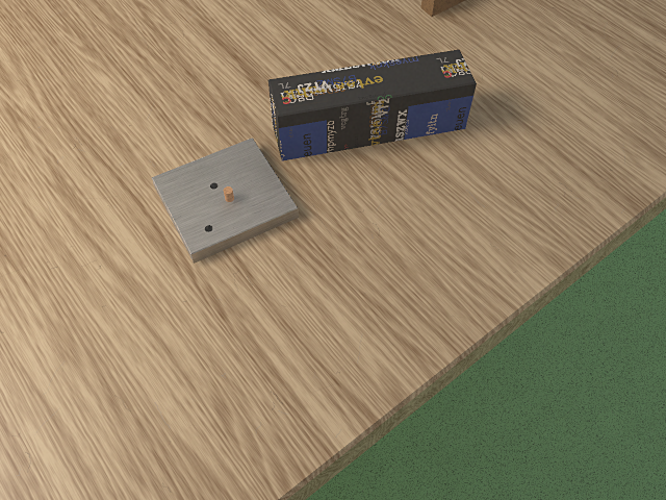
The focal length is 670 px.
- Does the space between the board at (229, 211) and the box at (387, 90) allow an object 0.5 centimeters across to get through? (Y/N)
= Y.
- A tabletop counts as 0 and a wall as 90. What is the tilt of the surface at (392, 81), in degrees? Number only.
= 0
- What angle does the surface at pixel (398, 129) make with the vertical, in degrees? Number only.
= 0
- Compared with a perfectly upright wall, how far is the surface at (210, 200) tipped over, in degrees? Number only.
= 90
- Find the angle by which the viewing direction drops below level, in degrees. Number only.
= 57
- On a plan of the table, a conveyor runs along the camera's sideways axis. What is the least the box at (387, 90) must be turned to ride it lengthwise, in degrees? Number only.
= 13
